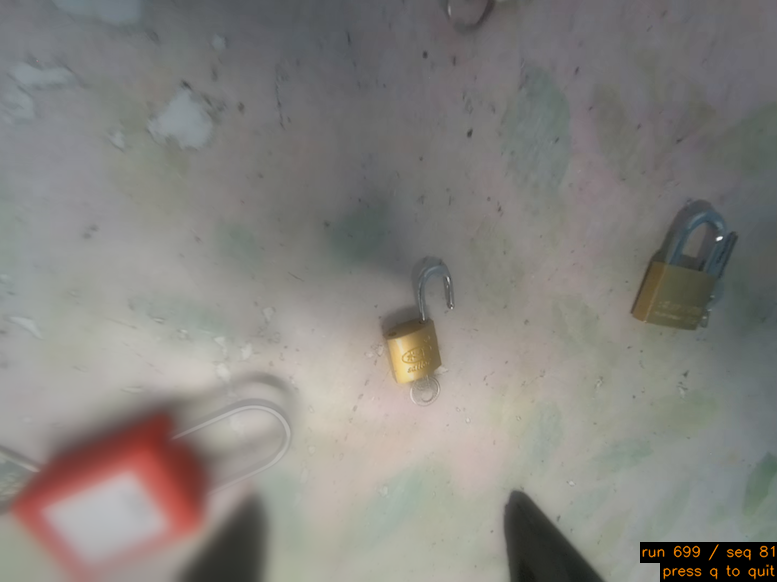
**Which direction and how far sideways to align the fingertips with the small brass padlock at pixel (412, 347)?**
1.4 centimeters to the right

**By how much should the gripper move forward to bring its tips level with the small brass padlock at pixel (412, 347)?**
6.0 centimeters

